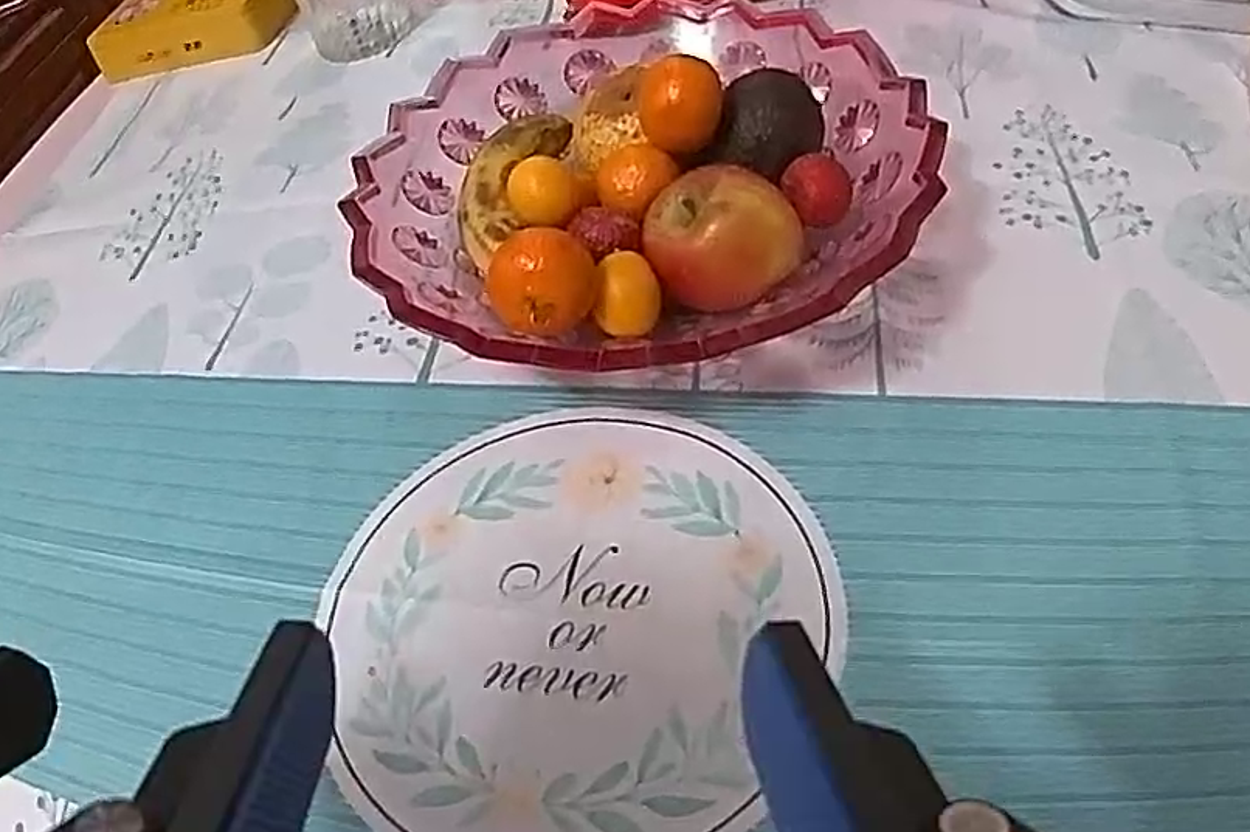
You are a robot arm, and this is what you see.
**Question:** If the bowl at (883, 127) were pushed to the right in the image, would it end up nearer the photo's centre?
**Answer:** No.

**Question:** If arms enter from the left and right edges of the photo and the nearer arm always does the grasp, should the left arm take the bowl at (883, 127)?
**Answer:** No.

